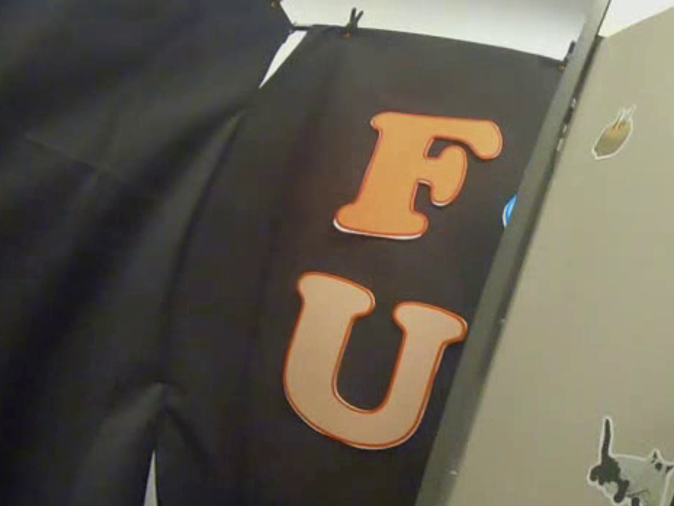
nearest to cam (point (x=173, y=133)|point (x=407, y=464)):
point (x=407, y=464)
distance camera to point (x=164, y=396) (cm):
76
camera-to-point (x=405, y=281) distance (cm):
77
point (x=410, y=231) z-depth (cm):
80
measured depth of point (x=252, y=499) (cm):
73
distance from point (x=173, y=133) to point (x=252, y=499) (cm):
73
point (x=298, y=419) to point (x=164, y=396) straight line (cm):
25
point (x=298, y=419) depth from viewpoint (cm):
75
